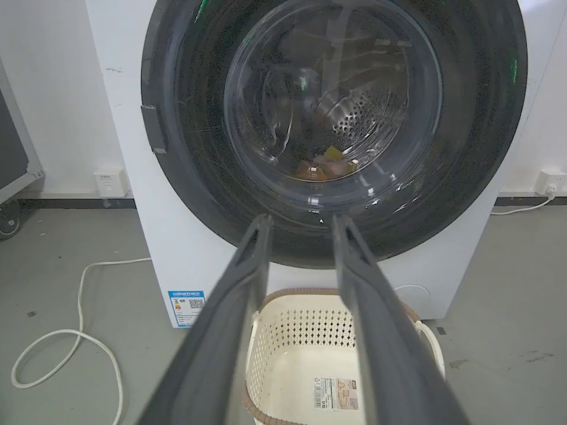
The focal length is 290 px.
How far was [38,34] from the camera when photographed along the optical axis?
821 millimetres

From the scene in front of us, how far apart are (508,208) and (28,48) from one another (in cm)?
172.8

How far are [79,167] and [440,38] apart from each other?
45.70 inches

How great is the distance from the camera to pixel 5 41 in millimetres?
828

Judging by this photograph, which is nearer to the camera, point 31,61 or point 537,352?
point 537,352

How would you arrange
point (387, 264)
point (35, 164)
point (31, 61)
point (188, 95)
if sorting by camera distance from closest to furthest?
point (188, 95), point (387, 264), point (31, 61), point (35, 164)

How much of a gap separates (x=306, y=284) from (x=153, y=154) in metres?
0.354

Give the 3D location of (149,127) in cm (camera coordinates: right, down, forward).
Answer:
(-16.9, -10.8, 37.3)

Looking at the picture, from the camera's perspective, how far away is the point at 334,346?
607mm

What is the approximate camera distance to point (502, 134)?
1.184ft

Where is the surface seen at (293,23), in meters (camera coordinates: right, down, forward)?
(0.013, -0.244, 0.362)

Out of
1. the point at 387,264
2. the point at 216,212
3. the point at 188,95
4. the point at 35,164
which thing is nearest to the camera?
the point at 188,95

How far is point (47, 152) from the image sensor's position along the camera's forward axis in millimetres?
1020

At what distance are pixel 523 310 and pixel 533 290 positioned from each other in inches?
3.82

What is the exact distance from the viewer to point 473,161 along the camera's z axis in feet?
1.275

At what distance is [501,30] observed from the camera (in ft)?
0.993

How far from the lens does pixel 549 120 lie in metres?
0.922

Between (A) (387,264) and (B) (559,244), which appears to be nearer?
(A) (387,264)

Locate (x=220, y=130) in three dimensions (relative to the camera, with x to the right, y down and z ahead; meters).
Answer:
(-0.090, -0.118, 0.421)

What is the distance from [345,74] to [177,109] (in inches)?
9.26

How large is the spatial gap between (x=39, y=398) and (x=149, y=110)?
1.927 ft

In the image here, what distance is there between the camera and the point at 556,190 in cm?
103.3

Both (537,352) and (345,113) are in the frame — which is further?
(537,352)
